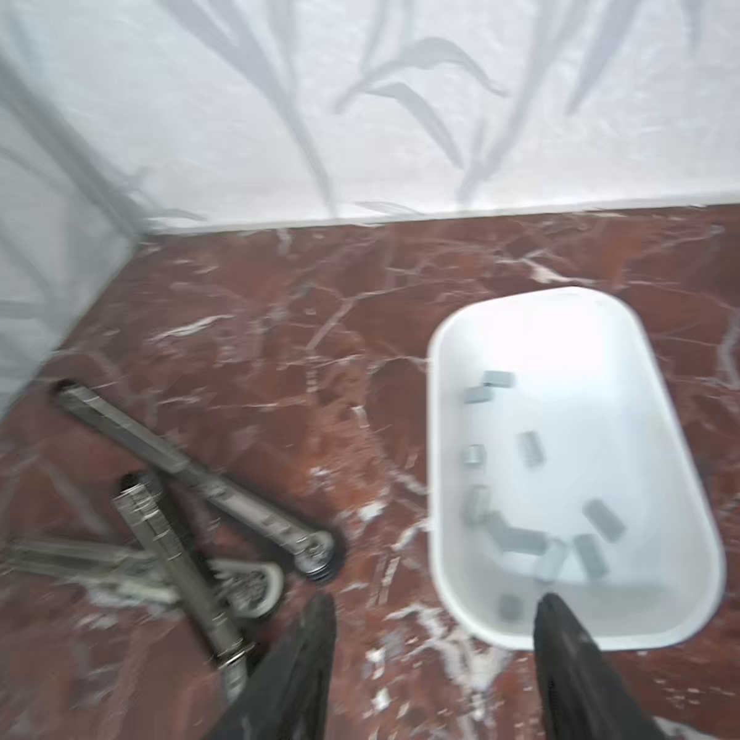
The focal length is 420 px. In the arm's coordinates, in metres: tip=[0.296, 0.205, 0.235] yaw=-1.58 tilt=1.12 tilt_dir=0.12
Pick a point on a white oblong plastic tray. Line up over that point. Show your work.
White oblong plastic tray: at (565, 337)
Where the gripper would land: (511, 669)
Error right in the picture ≈ 0.079 m
Error up in the picture ≈ 0.233 m
Picture right, in the arm's axes = (cos(yaw), sin(yaw)) = (cos(-1.58), sin(-1.58)) = (-0.009, -1.000)
Picture up, in the arm's axes = (-sin(yaw), cos(yaw)) = (1.000, -0.009)
Move = error right * picture right + error up * picture up = 0.079 * (-0.009, -1.000) + 0.233 * (1.000, -0.009) = (0.232, -0.081) m
New position = tip + move = (0.296, 0.205) + (0.232, -0.081) = (0.528, 0.124) m
Length of the move = sqrt(0.232^2 + (-0.081)^2) = 0.246 m
Already lined up (within 0.02 m)? 0.246 >= 0.02, so no
